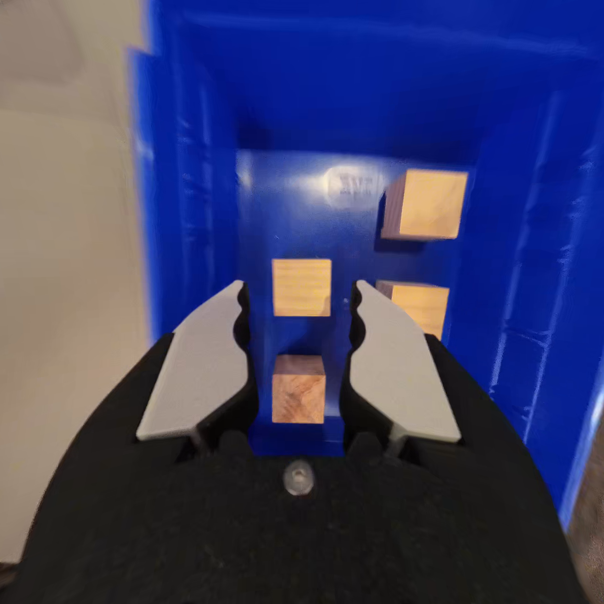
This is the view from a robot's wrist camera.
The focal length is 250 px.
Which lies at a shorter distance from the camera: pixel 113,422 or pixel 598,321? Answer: pixel 113,422
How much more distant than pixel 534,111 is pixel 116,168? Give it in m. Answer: 0.045
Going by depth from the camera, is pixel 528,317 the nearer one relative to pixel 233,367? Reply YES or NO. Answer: NO.
